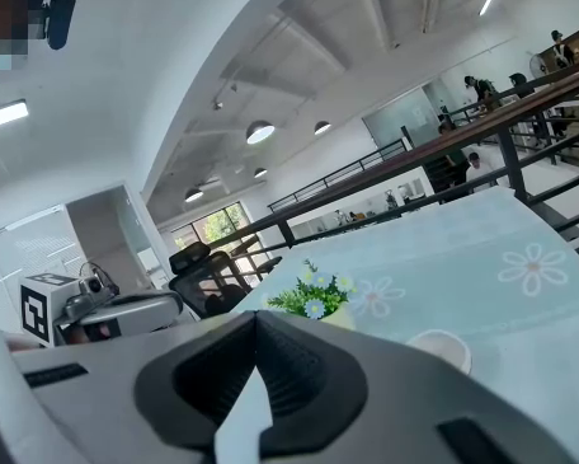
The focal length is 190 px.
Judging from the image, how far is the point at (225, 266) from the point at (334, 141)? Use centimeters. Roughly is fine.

Somewhere around 516 centimeters.

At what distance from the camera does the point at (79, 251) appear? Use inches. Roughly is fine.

Approximately 59 inches.

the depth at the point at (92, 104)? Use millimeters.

It's about 1480 millimeters away.

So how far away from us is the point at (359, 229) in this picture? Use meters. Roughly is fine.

Depth: 0.94 meters.

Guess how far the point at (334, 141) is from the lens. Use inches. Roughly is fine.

The camera is 210 inches from the point at (334, 141).

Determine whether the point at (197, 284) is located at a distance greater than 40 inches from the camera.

yes

